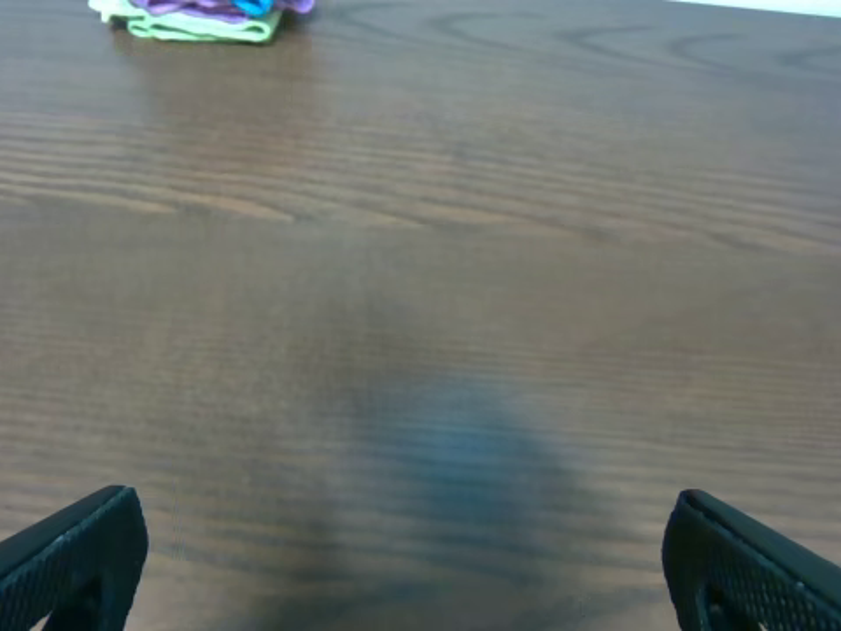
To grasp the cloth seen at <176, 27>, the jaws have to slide left.
